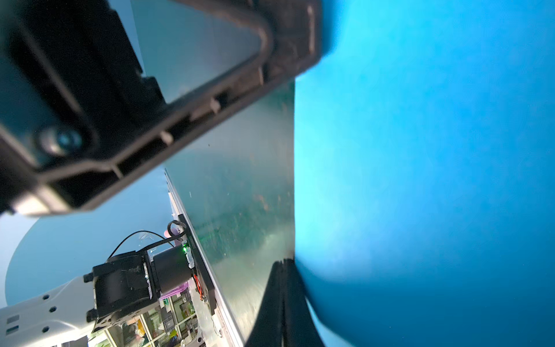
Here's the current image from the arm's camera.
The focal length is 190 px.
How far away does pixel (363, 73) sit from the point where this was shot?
4.7 cm

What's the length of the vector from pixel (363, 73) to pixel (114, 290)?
40.3 cm

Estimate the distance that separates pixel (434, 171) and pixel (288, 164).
4.7 cm

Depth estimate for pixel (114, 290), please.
28.3 cm

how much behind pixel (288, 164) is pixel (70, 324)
15.8 cm

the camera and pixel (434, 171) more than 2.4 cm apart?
Yes

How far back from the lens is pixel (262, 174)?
9.7 cm

